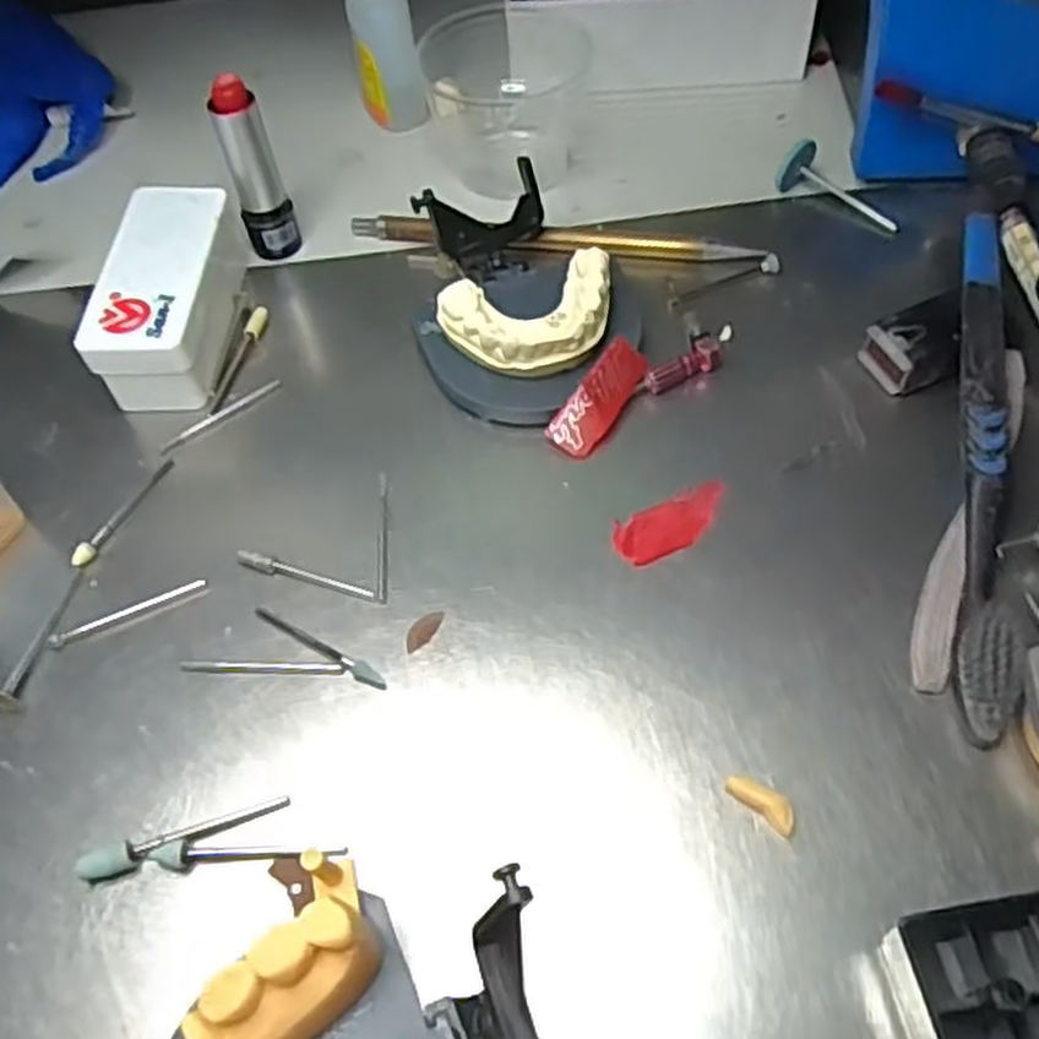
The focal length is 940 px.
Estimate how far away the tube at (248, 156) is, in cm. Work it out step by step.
Opposite edges: (219, 74), (284, 259)
True size parallel to the image plane ≈ 6.9 cm
Apparent size = √((284 - 219)² + (259 - 74)²) = 196 px
Distance from the camera = focal length · true size / apparent size = 940 · 6.9 / 196 = 33.1 cm
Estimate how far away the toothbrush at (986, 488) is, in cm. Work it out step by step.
Opposite edges: (989, 214), (989, 747)
True size parallel to the image plane ≈ 14.8 cm
Apparent size = 747 - 214 = 533 px
Distance from the camera = focal length · true size / apparent size = 940 · 14.8 / 533 = 26.1 cm
